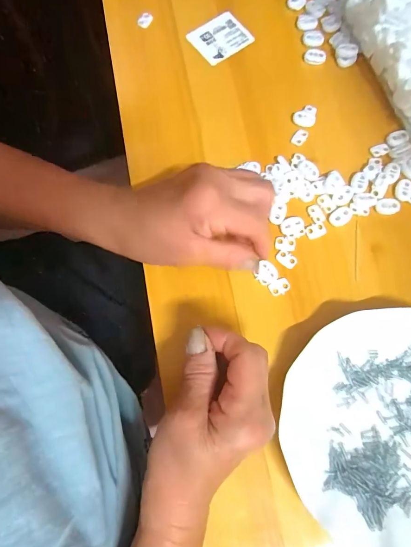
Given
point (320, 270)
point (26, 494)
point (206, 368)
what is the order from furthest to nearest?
point (320, 270)
point (206, 368)
point (26, 494)

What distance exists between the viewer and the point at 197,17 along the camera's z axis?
1.333 feet

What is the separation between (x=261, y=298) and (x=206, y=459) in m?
0.151

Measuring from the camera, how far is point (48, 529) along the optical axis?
0.166m

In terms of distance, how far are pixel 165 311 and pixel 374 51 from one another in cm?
32.8

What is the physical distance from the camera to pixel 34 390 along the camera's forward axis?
199 millimetres

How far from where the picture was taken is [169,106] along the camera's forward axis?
0.452 metres

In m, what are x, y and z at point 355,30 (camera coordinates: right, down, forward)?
(0.153, -0.248, 0.383)

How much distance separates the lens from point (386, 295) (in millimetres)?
315

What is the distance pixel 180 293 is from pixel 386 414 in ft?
0.656

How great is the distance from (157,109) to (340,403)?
1.323 feet

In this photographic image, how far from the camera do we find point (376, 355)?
0.952 ft

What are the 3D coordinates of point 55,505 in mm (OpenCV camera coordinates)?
(-83, 129, 178)

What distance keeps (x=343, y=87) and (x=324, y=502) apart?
1.345ft

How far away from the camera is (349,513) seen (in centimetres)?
24.3

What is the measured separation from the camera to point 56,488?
183mm

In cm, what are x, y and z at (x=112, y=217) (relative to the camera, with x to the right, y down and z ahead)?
(-6.8, -4.0, 25.3)

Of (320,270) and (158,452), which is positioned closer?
(158,452)

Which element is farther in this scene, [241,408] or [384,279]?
[384,279]

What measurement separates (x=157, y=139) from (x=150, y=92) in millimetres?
56

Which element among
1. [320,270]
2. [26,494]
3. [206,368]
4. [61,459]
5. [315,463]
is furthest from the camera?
[320,270]

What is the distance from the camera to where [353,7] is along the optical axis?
0.382 metres

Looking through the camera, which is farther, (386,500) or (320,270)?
(320,270)
